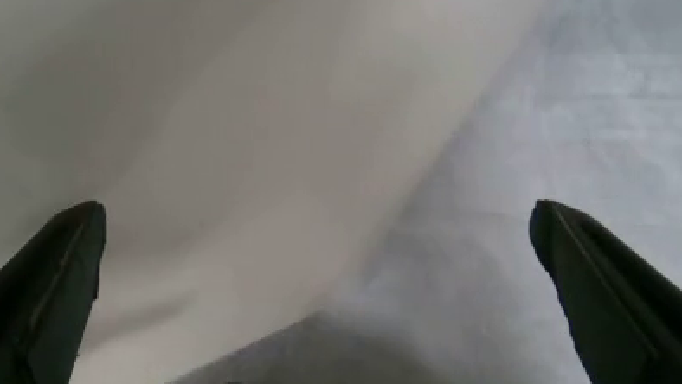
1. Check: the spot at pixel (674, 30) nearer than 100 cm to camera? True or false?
true
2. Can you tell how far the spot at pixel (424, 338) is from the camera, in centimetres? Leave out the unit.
70.9
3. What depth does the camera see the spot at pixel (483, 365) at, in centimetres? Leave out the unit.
69.2
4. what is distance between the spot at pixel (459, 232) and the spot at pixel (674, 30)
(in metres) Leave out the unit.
0.318
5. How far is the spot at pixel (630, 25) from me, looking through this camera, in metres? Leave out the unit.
0.679
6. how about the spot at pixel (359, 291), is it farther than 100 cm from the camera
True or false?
false
